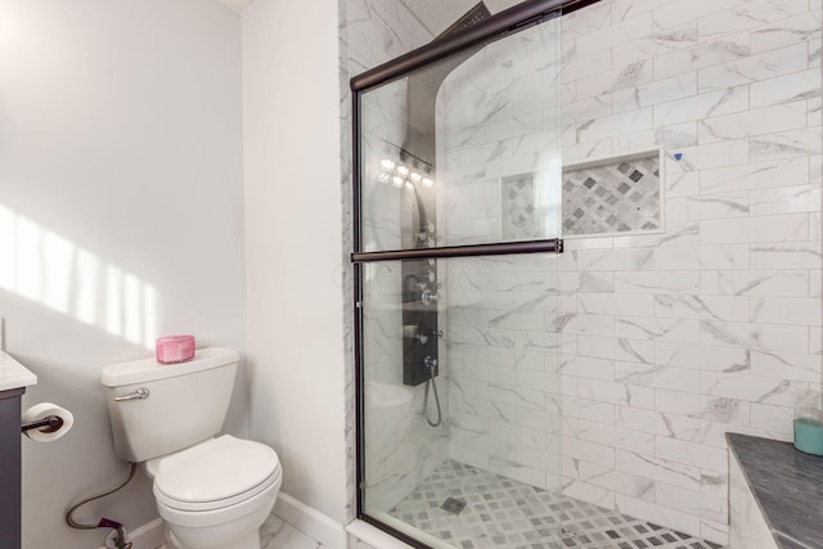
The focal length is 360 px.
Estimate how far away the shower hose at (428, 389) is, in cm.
153.3
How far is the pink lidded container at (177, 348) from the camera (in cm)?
146.8
